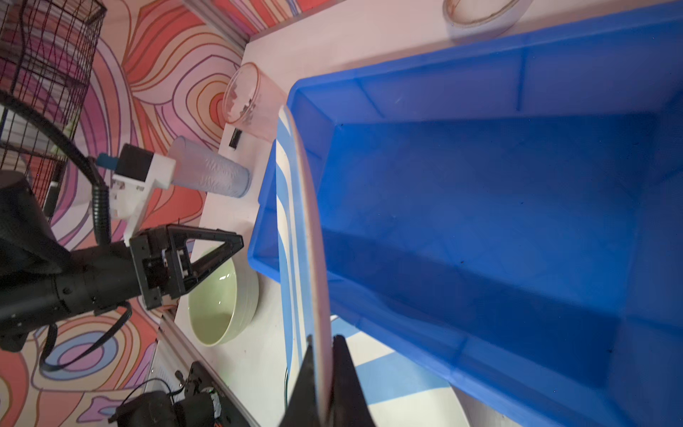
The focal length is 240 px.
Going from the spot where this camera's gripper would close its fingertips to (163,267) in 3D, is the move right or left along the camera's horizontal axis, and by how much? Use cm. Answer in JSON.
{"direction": "left", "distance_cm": 16.8}

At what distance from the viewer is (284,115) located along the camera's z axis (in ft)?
0.38

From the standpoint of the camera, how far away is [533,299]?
0.21 metres

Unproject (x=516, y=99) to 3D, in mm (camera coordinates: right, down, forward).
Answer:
(181, -101, 229)

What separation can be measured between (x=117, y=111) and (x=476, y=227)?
698mm

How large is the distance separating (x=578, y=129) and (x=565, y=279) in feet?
0.42

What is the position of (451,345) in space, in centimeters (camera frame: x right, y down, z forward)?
(10.4, 10.5, 20.0)

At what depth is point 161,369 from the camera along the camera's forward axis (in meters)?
0.59

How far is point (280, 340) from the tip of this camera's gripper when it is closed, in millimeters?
333

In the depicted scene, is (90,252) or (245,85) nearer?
(90,252)

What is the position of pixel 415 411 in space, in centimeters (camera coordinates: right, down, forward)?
(8.4, 18.0, 22.9)

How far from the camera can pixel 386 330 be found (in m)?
0.20

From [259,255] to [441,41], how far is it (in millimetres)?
356

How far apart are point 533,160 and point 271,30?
0.62 metres

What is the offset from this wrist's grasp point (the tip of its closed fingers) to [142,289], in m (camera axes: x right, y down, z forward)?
(-0.166, 0.014, 0.120)

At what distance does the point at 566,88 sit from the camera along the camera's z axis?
0.667ft

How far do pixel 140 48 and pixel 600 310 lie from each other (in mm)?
823

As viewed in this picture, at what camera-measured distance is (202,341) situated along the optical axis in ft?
1.31

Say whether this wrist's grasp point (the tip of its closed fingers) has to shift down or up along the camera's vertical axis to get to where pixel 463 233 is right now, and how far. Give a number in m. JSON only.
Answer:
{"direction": "up", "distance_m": 0.029}

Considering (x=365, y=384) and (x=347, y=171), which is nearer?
(x=365, y=384)

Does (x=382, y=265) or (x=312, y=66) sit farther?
(x=312, y=66)

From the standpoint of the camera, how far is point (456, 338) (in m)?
0.22

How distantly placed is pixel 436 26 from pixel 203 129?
590 mm

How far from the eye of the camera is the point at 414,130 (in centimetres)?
30.6

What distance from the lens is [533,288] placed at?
216mm

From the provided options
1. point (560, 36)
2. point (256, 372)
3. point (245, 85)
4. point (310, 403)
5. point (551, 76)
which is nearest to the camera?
point (310, 403)

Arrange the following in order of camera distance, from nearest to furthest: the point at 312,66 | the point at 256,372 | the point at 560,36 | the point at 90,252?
the point at 560,36 → the point at 90,252 → the point at 256,372 → the point at 312,66
